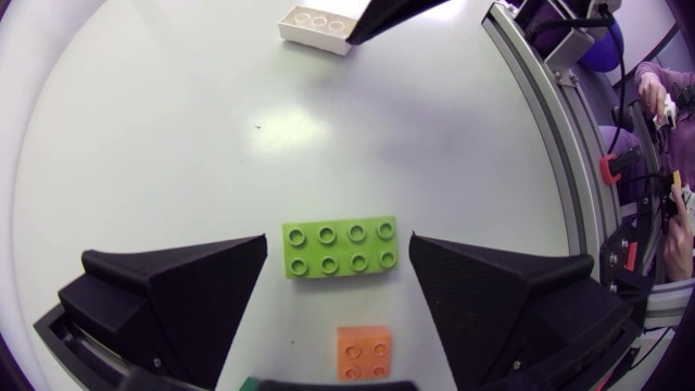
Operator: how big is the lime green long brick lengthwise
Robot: 2.4 inches
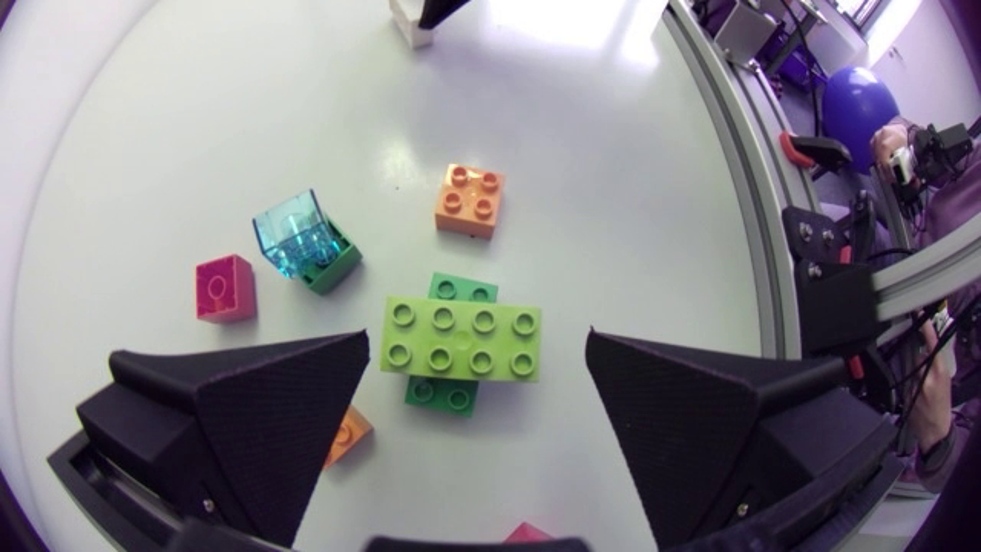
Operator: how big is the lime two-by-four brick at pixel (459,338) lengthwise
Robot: 2.5 inches
